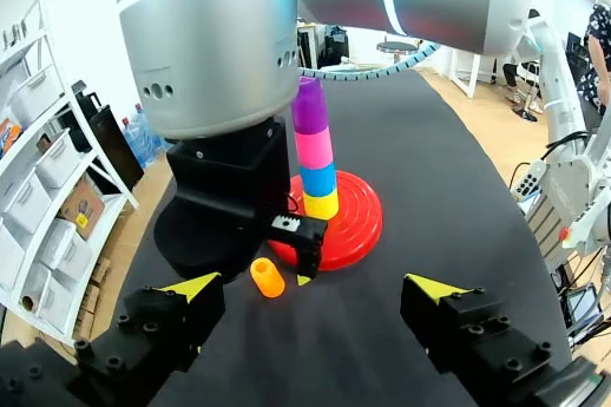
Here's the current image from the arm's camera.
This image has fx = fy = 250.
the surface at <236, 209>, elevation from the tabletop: 189 millimeters
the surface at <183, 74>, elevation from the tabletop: 274 millimeters
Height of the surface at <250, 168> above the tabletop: 215 millimeters
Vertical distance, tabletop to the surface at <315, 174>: 106 millimeters
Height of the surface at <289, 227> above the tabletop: 144 millimeters
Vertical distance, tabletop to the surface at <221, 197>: 193 millimeters
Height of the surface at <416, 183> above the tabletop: 0 millimeters
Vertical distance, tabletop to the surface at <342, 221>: 25 millimeters
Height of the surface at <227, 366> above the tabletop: 0 millimeters
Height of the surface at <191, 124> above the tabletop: 251 millimeters
